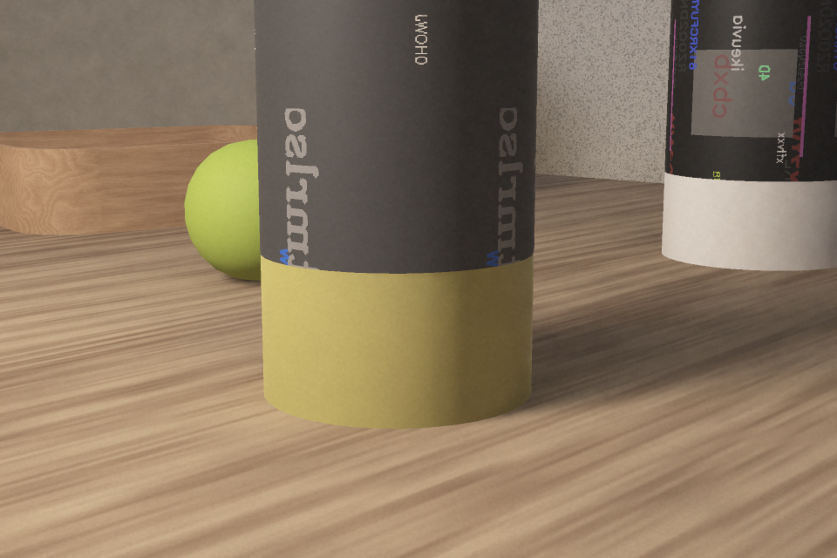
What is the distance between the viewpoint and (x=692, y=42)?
0.53m

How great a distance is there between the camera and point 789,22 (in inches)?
19.80

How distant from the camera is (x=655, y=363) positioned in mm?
360

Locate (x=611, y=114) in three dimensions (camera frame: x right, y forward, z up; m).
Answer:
(0.199, 1.197, 0.169)

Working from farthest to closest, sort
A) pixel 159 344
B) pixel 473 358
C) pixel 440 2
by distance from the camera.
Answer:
pixel 159 344 → pixel 473 358 → pixel 440 2

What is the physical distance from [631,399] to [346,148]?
0.351ft

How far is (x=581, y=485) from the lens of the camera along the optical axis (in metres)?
0.26

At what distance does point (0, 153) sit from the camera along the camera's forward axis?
65.3cm

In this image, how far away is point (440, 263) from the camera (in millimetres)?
289

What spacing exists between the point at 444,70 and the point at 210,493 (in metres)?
0.11

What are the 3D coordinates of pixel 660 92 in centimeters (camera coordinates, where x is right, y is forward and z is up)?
(24.0, 115.5, 18.5)

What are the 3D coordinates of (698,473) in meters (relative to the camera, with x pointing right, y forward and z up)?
(0.063, 0.263, -0.044)

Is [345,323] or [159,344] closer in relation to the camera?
[345,323]

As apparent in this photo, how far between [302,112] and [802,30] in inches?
11.73

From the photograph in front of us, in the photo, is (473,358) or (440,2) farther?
(473,358)

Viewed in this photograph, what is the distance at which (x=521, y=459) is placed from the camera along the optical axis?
0.27 meters

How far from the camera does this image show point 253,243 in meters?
0.47

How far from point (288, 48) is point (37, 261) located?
0.987ft

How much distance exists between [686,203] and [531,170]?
0.820 feet

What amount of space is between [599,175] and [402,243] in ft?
3.13

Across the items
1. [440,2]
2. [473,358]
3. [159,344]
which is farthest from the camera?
[159,344]

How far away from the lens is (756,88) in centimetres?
51.0
